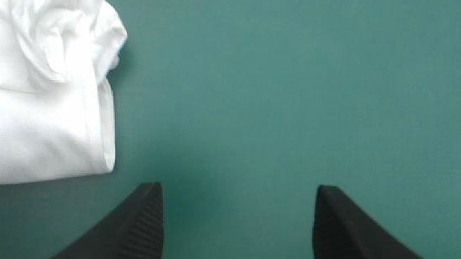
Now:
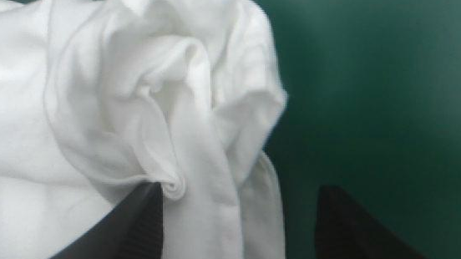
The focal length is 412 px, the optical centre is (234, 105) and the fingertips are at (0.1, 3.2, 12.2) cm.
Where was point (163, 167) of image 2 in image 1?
[59, 67]
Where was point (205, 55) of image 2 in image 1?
[86, 19]
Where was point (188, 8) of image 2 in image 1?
out of view
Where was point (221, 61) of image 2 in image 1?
[93, 25]
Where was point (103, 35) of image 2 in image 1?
out of view
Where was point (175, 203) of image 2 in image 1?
[62, 88]
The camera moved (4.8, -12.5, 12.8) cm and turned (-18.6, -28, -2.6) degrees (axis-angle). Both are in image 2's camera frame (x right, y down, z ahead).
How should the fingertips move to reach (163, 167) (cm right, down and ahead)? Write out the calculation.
Same point in image 1: (59, 67)
Lens distortion: small
With the camera's turn undone = (59, 67) rotated by (18.6, 28, 2.6) degrees = (271, -74)
Parallax in y = -74 - 167 = -241 px
Pixels from centre = -74 - 105 = -179 px
Depth = (focal length * move down - pixels from centre * move ahead) / parallax = (412 * (-12.5) - (-179) * 12.8) / (-241) = (-5150 - (-2291.2)) / (-241) = -2858.8 / (-241) = 11.9 cm
Right of the camera = (x - centre x) * depth / focal length = (163 - 234) * 11.9 / 412 = -2.1 cm
Down from the camera = (y - centre y) * depth / focal length = (167 - 105) * 11.9 / 412 = 1.8 cm
From the fingertips = (right, down, depth) - fingertips = (-2.1, 1.8, 11.9) - (0.1, 3.2, 12.2) = (-2.2, -1.4, -0.3) cm
Between the fingers? maybe
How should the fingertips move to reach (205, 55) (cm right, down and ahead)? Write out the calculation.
Same point in image 1: (86, 19)
Lens distortion: small
With the camera's turn undone = (86, 19) rotated by (18.6, 28, 2.6) degrees = (298, -133)
Parallax in y = -133 - 55 = -188 px
Pixels from centre = -133 - 105 = -238 px
Depth = (focal length * move down - pixels from centre * move ahead) / parallax = (412 * (-12.5) - (-238) * 12.8) / (-188) = (-5150 - (-3046.4)) / (-188) = -2103.6 / (-188) = 11.2 cm
Right of the camera = (x - centre x) * depth / focal length = (205 - 234) * 11.2 / 412 = -0.8 cm
Down from the camera = (y - centre y) * depth / focal length = (55 - 105) * 11.2 / 412 = -1.4 cm
From the fingertips = (right, down, depth) - fingertips = (-0.8, -1.4, 11.2) - (0.1, 3.2, 12.2) = (-0.9, -4.6, -1.0) cm
Between the fingers? no
